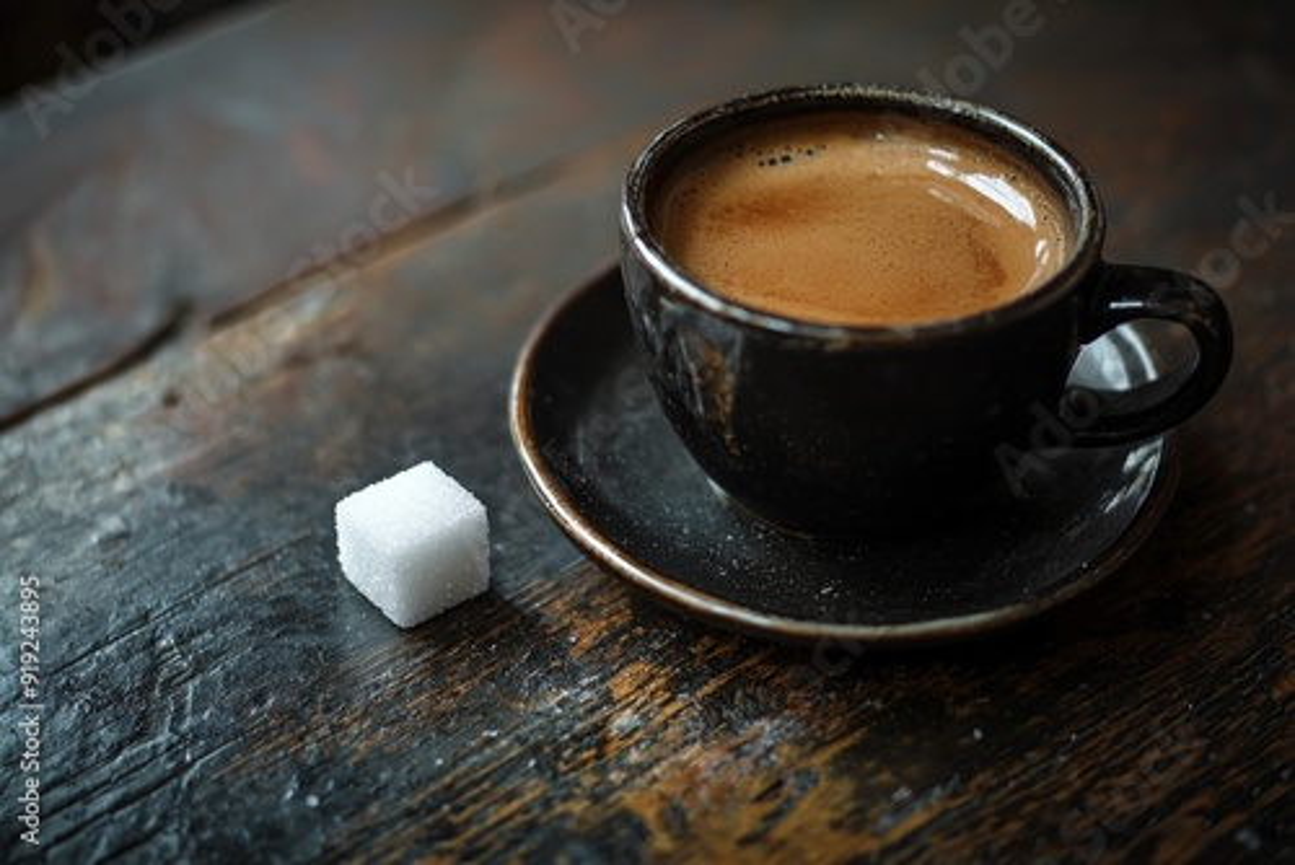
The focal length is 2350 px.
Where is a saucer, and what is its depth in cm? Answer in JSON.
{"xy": [801, 576], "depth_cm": 34.7}
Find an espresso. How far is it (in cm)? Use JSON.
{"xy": [863, 221], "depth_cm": 36.3}
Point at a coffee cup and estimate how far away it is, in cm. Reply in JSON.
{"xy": [884, 304], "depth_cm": 34.5}
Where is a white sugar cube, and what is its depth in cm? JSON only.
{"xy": [415, 545], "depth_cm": 34.3}
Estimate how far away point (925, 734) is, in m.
0.33
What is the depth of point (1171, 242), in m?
0.43
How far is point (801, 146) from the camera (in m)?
0.37
